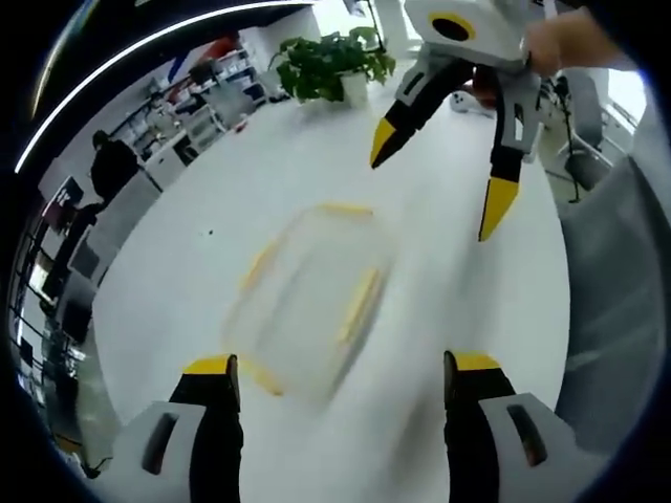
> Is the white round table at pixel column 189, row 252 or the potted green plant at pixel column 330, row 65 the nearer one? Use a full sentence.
Of the white round table at pixel column 189, row 252 and the potted green plant at pixel column 330, row 65, the camera is closer to the white round table.
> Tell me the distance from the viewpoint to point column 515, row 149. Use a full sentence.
Relative to the camera, point column 515, row 149 sits at a depth of 10.2 cm.
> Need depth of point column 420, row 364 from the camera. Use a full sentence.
Along the camera's viewing axis, point column 420, row 364 is 18.3 cm out.
